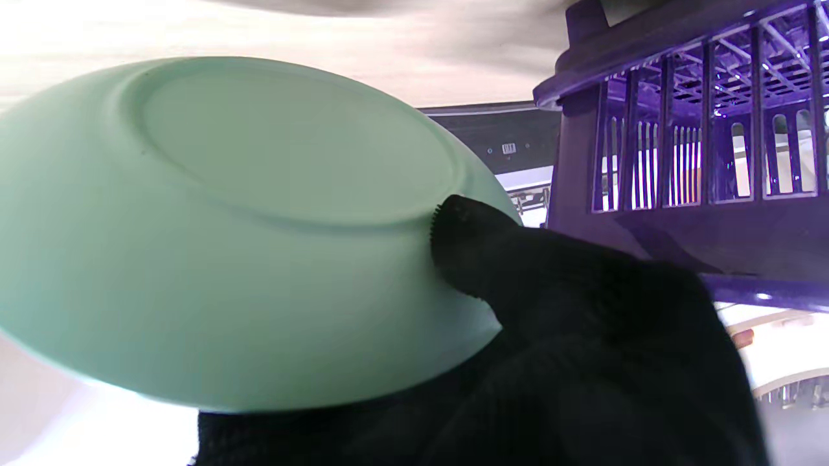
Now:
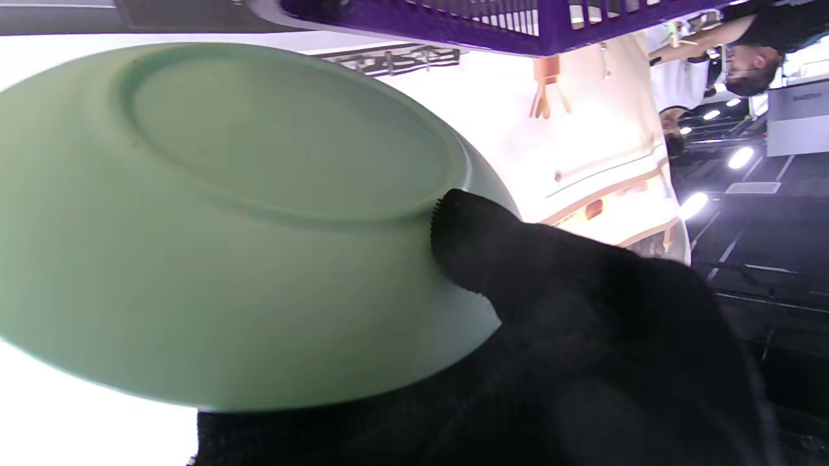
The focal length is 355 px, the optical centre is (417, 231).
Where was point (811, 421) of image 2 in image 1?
out of view
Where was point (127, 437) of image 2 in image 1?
out of view
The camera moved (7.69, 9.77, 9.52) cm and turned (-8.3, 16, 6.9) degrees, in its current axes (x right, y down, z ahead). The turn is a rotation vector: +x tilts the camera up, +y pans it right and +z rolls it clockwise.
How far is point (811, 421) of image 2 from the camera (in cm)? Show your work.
In image 1: out of view, so can't triangulate
Depth ~ 154.2 cm
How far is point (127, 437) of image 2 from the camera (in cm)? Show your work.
In image 1: out of view, so can't triangulate
Depth ~ 31.5 cm
